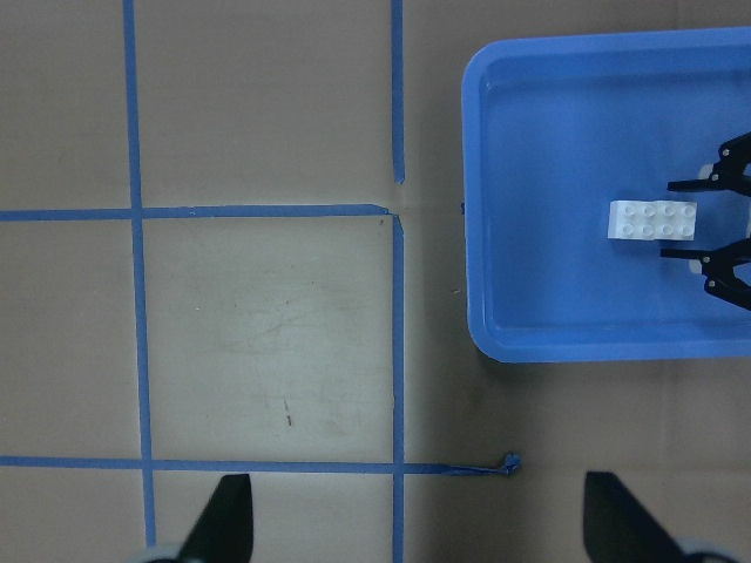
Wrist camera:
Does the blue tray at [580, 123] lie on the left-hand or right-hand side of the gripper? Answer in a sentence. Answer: I'm going with right.
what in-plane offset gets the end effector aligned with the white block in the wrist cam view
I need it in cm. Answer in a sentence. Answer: Jog 22.1 centimetres to the right and 7.7 centimetres up.
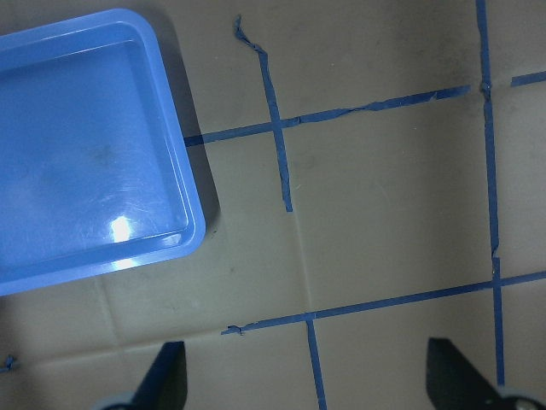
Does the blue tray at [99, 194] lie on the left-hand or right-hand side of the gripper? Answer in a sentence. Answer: I'm going with left.
